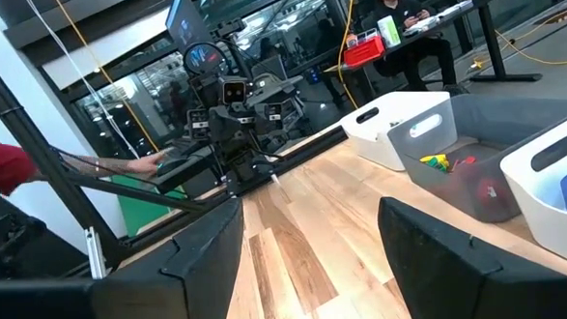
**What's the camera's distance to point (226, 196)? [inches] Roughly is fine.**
30 in

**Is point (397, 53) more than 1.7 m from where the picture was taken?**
yep

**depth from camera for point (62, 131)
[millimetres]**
3344 mm

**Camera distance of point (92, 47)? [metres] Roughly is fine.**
3.40 m

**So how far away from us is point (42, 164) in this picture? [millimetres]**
646 mm

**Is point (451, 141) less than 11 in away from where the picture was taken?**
nope

